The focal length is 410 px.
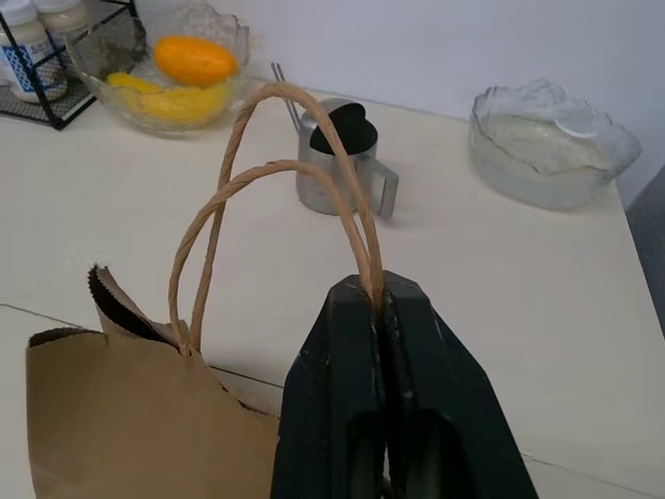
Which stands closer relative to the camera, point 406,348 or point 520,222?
point 406,348

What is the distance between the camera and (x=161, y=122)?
456 millimetres

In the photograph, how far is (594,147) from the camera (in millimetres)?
462

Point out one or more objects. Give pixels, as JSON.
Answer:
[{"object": "handles", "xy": [268, 167]}]

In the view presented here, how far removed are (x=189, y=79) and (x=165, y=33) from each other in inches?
4.07

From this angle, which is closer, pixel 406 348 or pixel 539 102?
pixel 406 348

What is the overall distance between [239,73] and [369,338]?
461mm

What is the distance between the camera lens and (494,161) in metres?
0.431

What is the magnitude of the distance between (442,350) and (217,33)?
1.870 feet

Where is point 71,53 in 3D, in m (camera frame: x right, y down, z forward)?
(-0.266, -0.205, 0.422)

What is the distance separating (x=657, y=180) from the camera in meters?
0.508

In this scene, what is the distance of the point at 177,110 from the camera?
17.56 inches

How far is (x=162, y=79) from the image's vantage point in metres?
0.513

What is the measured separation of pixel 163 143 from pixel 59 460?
35.7cm

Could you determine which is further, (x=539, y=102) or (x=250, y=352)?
(x=539, y=102)

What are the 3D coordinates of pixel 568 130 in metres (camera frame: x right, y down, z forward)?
(0.288, -0.142, 0.482)

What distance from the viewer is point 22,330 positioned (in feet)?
0.972

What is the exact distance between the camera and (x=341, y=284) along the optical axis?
3.39 inches
